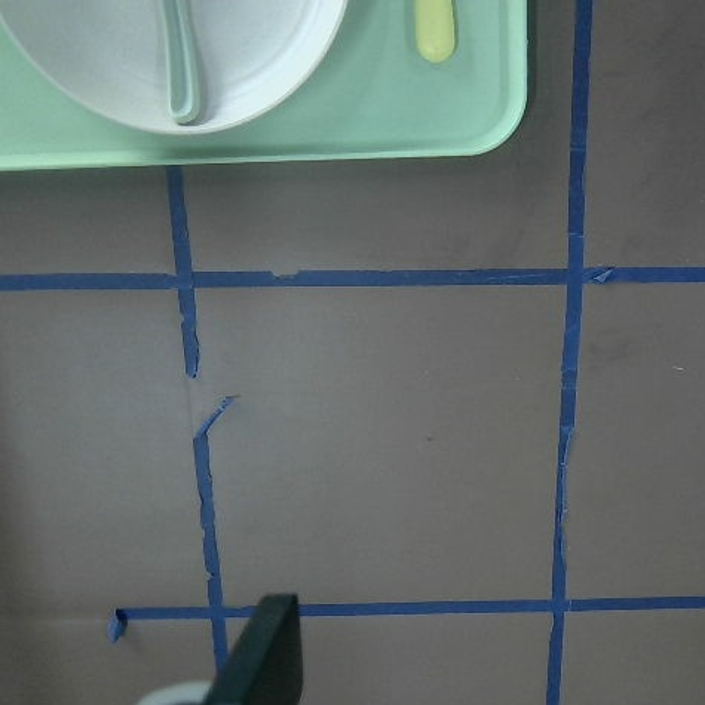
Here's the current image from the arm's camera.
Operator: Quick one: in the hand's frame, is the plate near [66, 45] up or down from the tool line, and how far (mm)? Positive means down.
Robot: -210
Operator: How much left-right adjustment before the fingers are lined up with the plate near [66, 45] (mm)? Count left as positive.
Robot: 234
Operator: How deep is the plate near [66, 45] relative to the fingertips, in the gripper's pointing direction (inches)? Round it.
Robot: 10
